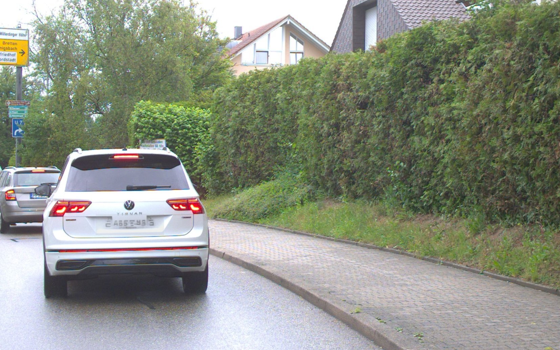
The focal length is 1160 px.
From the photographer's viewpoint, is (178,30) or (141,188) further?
(178,30)

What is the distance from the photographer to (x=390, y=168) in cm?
1949

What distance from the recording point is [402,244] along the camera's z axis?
1706 centimetres

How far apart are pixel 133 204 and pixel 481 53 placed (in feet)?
19.4

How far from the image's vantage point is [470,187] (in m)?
16.1

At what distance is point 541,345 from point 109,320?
448cm

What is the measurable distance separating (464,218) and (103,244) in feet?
21.0

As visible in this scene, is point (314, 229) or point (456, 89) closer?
point (456, 89)

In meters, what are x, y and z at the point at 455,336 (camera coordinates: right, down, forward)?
(1.40, 1.27, 9.23)

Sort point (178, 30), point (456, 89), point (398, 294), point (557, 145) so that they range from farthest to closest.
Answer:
point (178, 30)
point (456, 89)
point (557, 145)
point (398, 294)

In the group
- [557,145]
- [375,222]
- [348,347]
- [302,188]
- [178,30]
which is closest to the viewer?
[348,347]

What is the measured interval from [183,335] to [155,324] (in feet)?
3.85

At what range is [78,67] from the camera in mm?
43978

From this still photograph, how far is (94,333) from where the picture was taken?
33.9 feet

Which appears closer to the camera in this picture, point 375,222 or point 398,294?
point 398,294

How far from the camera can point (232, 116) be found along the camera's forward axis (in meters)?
31.7

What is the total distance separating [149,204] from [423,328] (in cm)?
351

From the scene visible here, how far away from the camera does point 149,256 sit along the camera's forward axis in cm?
1188

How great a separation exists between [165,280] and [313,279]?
1.96 m

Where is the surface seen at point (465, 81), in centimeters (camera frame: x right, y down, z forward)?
(255, -128, 1596)

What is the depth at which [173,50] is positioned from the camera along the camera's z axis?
43316 mm

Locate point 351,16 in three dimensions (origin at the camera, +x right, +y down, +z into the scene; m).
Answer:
(3.38, -7.43, 54.79)

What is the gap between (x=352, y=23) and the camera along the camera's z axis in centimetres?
5481
